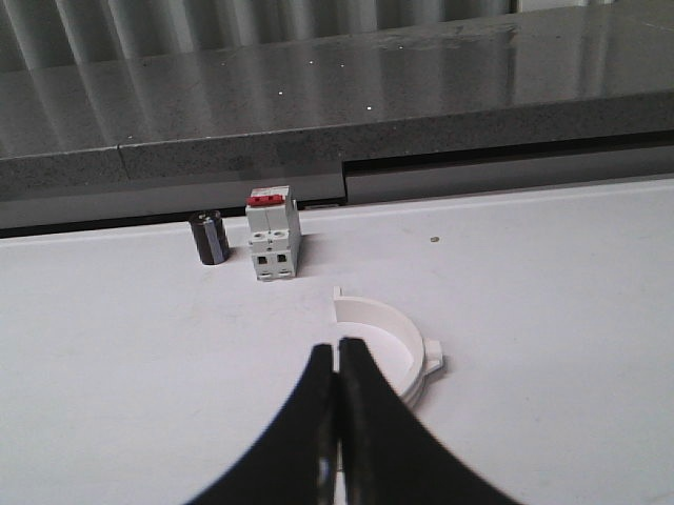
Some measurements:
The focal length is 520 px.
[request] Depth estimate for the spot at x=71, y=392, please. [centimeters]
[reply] 37 cm
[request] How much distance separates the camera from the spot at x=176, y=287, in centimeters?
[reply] 47 cm
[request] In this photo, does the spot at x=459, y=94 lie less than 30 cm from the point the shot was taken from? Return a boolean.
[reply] false
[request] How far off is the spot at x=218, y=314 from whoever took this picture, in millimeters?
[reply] 431 mm
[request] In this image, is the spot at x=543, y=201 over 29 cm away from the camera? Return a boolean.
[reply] true
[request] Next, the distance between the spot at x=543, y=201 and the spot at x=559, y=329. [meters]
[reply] 0.20 m
